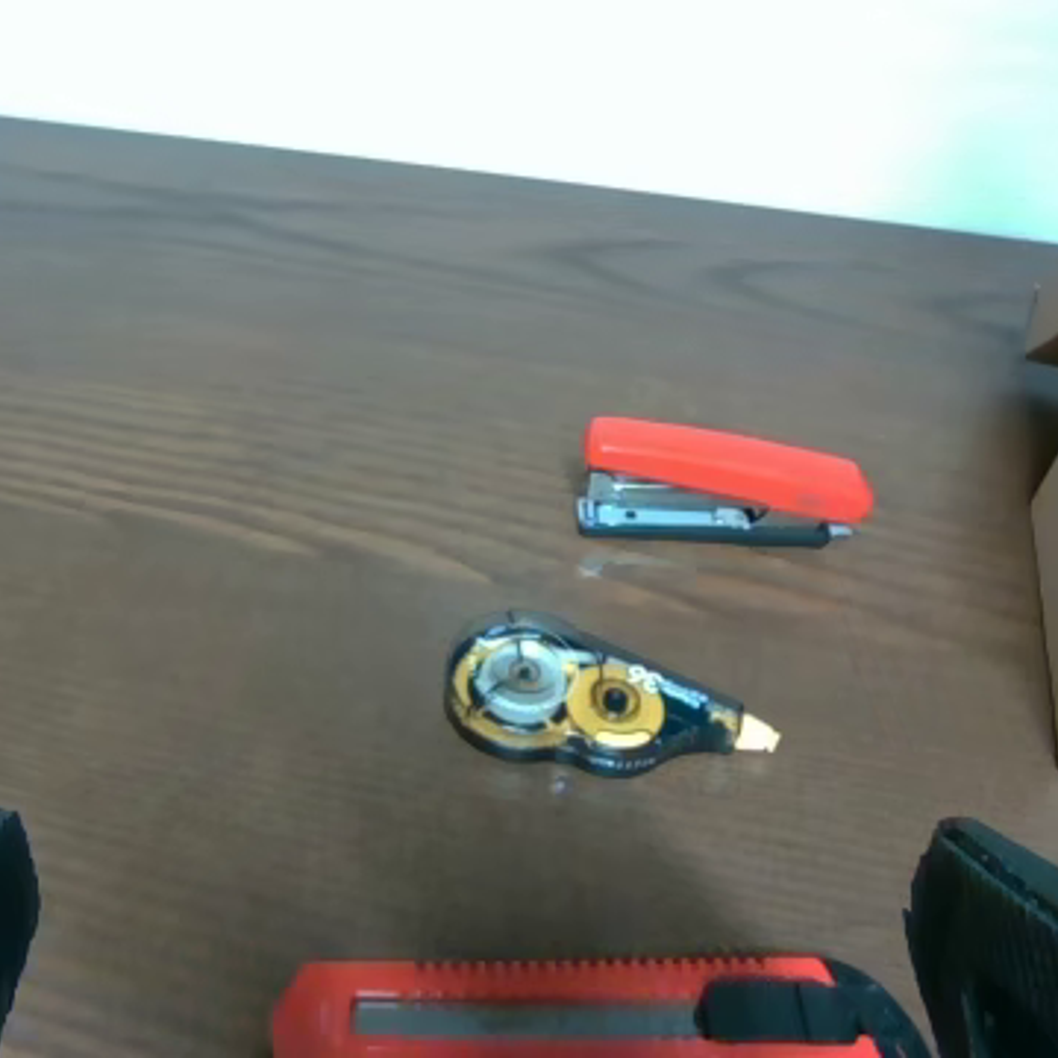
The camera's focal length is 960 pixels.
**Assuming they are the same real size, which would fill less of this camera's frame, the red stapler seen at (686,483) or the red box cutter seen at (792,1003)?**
the red stapler

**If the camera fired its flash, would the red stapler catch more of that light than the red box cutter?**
no

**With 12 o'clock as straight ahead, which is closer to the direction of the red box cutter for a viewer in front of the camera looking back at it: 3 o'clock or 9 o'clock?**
9 o'clock

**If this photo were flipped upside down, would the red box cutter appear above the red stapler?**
yes

